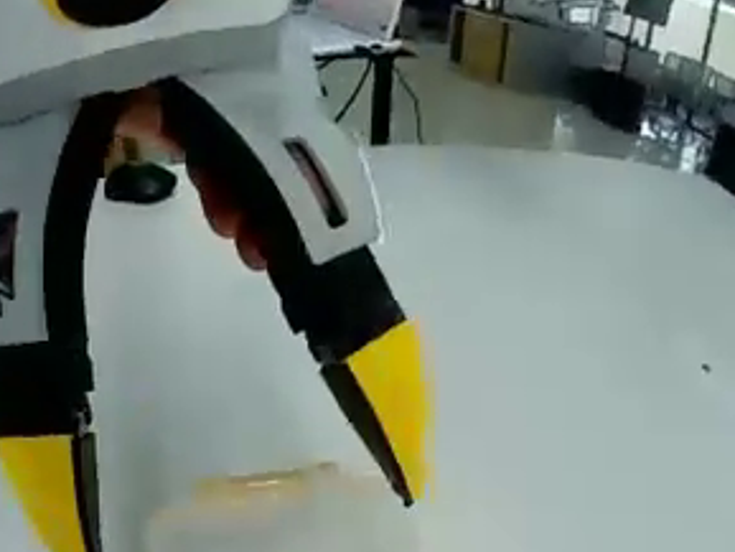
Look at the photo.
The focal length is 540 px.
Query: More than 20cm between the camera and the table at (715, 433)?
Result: yes
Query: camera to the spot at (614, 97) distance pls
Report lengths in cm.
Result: 434.2cm
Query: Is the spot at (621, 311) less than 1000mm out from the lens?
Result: yes
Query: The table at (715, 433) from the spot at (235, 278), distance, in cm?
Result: 42.4cm
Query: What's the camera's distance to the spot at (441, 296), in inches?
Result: 17.9in
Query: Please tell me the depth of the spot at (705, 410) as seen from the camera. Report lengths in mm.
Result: 376mm
